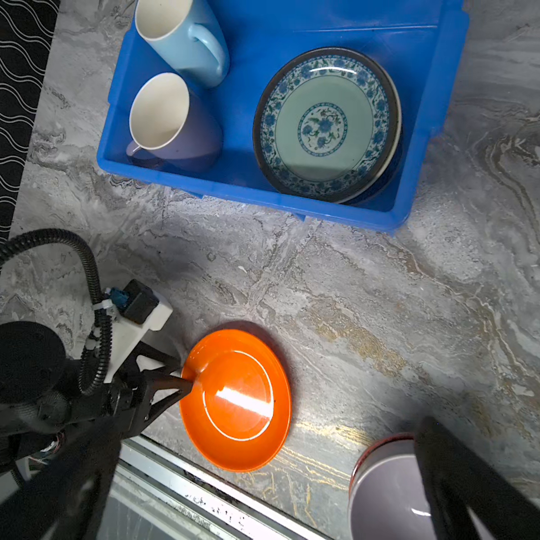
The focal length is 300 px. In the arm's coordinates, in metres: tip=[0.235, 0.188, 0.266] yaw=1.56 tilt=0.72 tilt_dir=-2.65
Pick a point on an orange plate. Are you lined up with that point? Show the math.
Orange plate: at (234, 409)
Going straight down, the gripper lands at: (355, 345)
Offset right in the image: about -0.148 m
Offset up in the image: about -0.077 m
Image right, in the arm's axes = (cos(yaw), sin(yaw)) = (cos(1.56), sin(1.56)) = (0.011, 1.000)
Image up, in the arm's axes = (-sin(yaw), cos(yaw)) = (-1.000, 0.011)
Move = offset right * image right + offset up * image up = -0.148 * (0.011, 1.000) + (-0.077) * (-1.000, 0.011) = (0.075, -0.149) m
New position = tip + move = (0.235, 0.188) + (0.075, -0.149) = (0.310, 0.039) m
Length of the move = sqrt(0.075^2 + (-0.149)^2) = 0.167 m
Lined up (within 0.02 m)? 0.167 >= 0.02, so no
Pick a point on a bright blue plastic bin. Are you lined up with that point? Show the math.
Bright blue plastic bin: at (411, 34)
Going straight down, the gripper lands at: (355, 345)
Offset right in the image: about 0.080 m
Offset up in the image: about 0.321 m
Image right, in the arm's axes = (cos(yaw), sin(yaw)) = (cos(1.56), sin(1.56)) = (0.011, 1.000)
Image up, in the arm's axes = (-sin(yaw), cos(yaw)) = (-1.000, 0.011)
Move = offset right * image right + offset up * image up = 0.080 * (0.011, 1.000) + 0.321 * (-1.000, 0.011) = (-0.320, 0.084) m
New position = tip + move = (0.235, 0.188) + (-0.320, 0.084) = (-0.085, 0.272) m
Length of the move = sqrt((-0.320)^2 + 0.084^2) = 0.331 m
Lined up (within 0.02 m)? 0.331 >= 0.02, so no
